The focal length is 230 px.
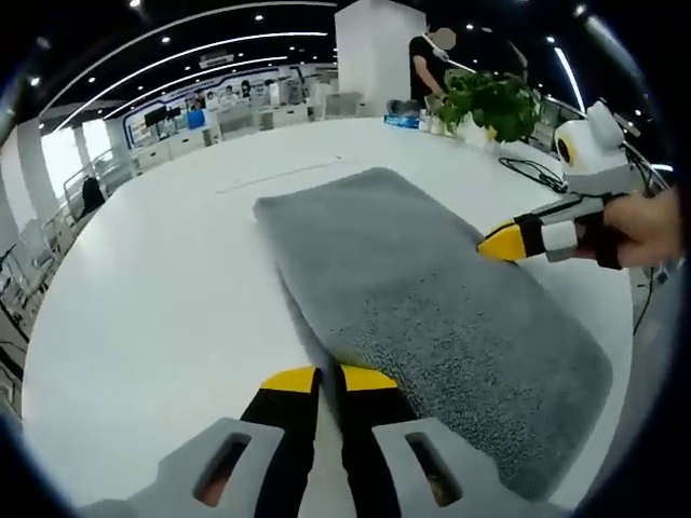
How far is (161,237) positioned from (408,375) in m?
0.325

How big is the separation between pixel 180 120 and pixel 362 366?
6.031m

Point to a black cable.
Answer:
(529, 167)

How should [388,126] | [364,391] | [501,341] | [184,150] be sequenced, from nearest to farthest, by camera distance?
[364,391] < [501,341] < [388,126] < [184,150]

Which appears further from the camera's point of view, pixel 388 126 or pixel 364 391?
pixel 388 126

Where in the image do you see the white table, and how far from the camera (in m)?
(151,291), 0.173 m

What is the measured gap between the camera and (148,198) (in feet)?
1.251

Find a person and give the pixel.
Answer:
[427,58]

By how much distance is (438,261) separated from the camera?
163mm

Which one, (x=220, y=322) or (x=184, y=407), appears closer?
(x=184, y=407)

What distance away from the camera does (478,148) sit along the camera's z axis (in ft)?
1.894

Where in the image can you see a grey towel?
(433, 281)

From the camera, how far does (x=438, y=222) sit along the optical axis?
206mm

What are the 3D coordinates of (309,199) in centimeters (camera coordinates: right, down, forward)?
(-3.1, -6.8, 24.0)

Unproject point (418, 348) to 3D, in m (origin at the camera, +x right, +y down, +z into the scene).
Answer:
(0.045, 0.048, 0.117)

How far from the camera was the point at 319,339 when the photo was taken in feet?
0.452

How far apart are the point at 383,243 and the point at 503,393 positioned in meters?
0.142

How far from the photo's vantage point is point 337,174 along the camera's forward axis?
13.69 inches

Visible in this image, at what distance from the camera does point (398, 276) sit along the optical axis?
154mm

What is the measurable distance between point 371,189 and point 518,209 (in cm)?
24.9

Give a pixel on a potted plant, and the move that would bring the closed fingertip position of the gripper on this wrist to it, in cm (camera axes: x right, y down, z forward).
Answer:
[486,103], offset (43.1, -50.9, 30.7)

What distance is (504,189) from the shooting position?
0.331 metres
